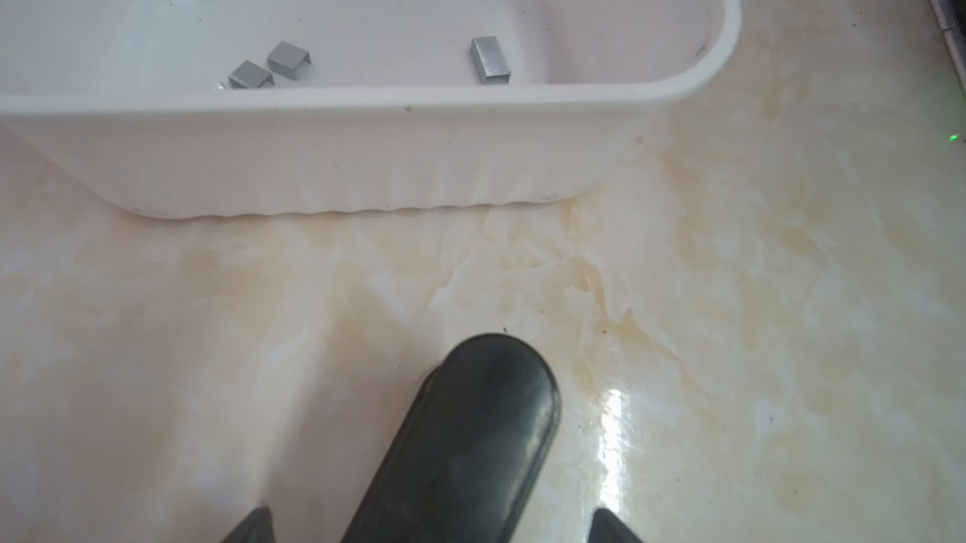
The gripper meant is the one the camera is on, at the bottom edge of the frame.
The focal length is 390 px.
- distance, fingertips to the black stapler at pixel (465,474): 1.8 cm
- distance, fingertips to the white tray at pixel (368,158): 10.0 cm
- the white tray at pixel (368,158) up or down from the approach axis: up
